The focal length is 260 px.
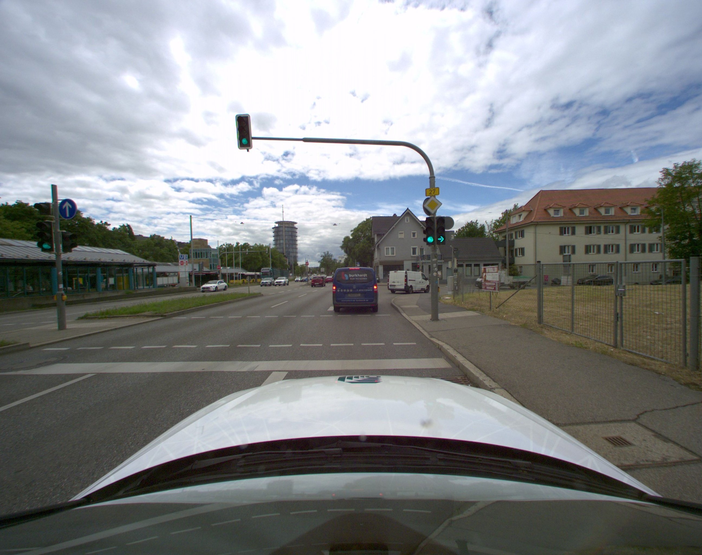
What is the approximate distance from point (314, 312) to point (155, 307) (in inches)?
276

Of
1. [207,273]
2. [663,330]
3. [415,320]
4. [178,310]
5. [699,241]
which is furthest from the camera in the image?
[207,273]

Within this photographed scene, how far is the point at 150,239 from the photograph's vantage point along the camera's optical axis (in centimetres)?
7628

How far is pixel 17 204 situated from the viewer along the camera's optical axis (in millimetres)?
48306

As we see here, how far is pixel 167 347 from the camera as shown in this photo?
5756mm

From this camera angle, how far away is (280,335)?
6.89 metres

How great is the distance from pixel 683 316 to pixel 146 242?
301 feet

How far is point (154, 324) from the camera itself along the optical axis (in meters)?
8.72

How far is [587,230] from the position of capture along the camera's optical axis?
39.4 m

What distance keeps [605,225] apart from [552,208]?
801 cm

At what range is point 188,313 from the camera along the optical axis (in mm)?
11142

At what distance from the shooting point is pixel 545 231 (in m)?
39.4

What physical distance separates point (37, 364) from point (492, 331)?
359 inches

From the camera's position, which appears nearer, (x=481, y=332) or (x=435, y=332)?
(x=481, y=332)

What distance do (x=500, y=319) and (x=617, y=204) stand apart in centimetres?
4919

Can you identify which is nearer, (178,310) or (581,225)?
(178,310)

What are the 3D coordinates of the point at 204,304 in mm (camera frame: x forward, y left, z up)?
(12931, 7462, -1381)

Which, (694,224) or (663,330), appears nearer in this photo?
(663,330)

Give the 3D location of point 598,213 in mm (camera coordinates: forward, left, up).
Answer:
(40166, -37181, 9405)

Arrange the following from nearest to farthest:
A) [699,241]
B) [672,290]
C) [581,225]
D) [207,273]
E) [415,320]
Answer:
[672,290]
[415,320]
[699,241]
[581,225]
[207,273]

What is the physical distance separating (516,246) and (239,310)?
45718 mm

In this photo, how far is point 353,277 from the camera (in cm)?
1029

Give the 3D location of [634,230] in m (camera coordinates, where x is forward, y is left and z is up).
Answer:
(39.45, -41.82, 6.76)
